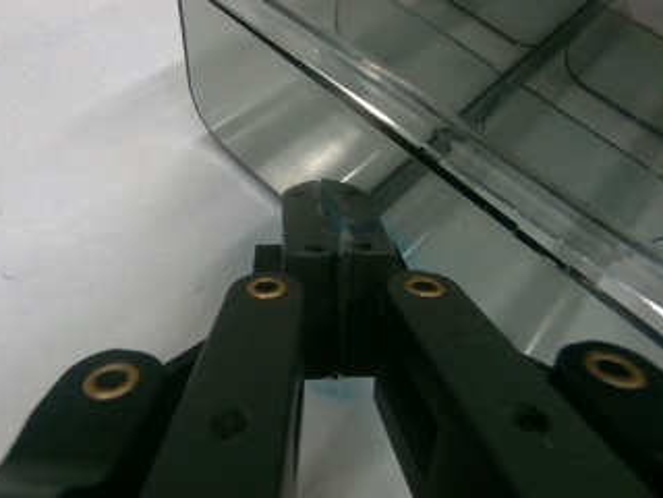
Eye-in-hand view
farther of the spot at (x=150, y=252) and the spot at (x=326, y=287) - the spot at (x=150, y=252)
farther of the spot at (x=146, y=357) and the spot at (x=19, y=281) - the spot at (x=19, y=281)
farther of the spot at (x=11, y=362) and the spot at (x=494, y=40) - the spot at (x=494, y=40)
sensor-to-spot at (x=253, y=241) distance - 12 cm
